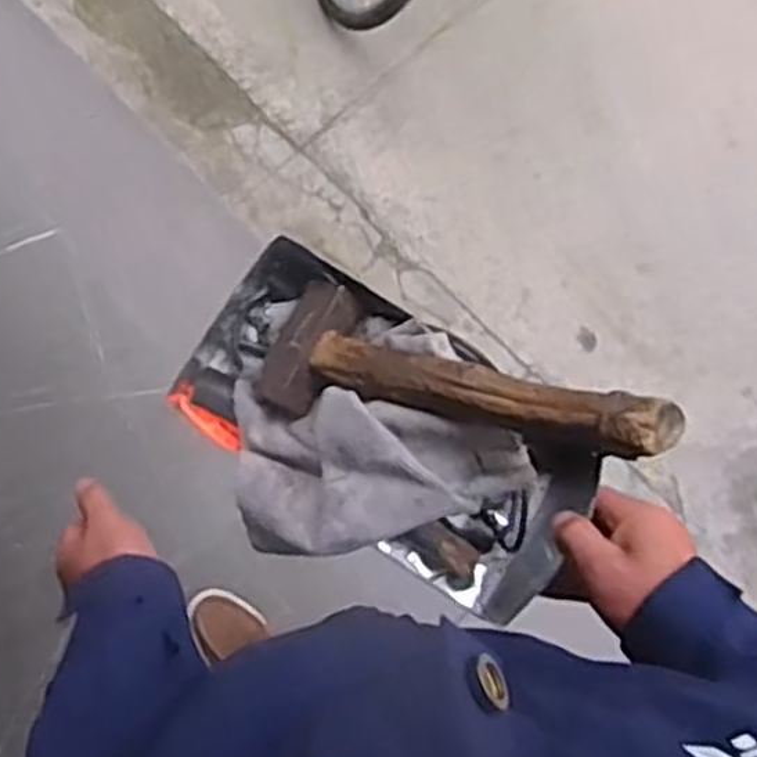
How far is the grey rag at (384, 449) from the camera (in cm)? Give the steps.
Edge pixels: (243, 526), (518, 436)
True span across the line of sight ≈ 19.4 cm
Apparent span = sqrt((518 - 243)^2 + (526 - 436)^2) = 289 px
Focal length ≈ 960 px
Depth = focal length * true span / apparent span = 960 * 19.4 / 289 = 64.4 cm
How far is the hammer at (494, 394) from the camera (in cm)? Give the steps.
Edge pixels: (280, 326), (656, 457)
True span across the line of sight ≈ 25.0 cm
Apparent span = sqrt((656 - 280)^2 + (457 - 326)^2) = 398 px
Depth = focal length * true span / apparent span = 960 * 25.0 / 398 = 60.3 cm
